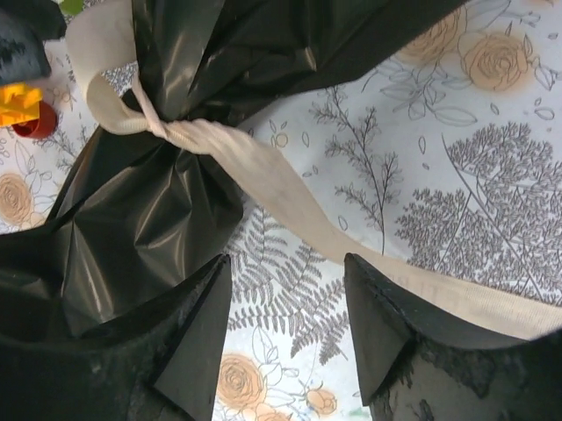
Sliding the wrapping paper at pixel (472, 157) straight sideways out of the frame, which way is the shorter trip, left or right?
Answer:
Right
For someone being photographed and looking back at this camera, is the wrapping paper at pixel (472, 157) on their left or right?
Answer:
Left
